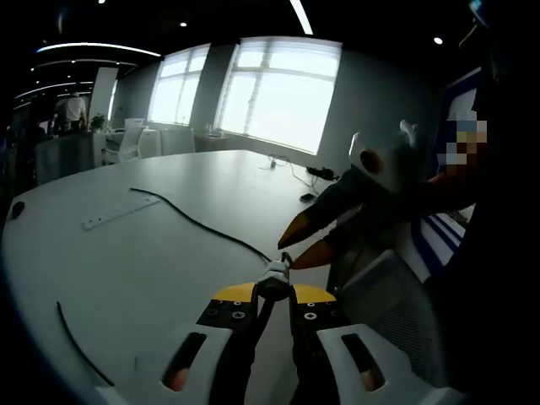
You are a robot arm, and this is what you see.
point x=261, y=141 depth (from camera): 8.4 ft.
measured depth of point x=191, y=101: 9.8 ft.
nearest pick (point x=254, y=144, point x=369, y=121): Point x=369, y=121.
